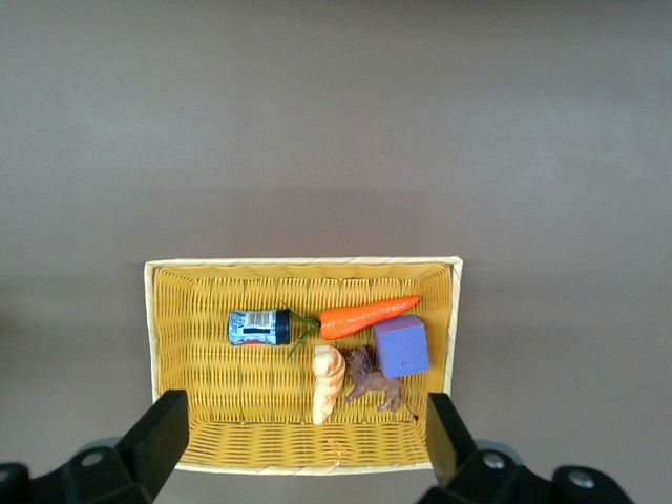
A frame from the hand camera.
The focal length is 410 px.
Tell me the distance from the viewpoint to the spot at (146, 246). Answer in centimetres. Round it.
54
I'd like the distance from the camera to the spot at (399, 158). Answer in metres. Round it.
0.54
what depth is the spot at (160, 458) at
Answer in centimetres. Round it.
13
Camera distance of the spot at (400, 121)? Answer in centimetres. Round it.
54
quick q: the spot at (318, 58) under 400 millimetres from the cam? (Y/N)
N.
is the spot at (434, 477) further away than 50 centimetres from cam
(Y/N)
Y.
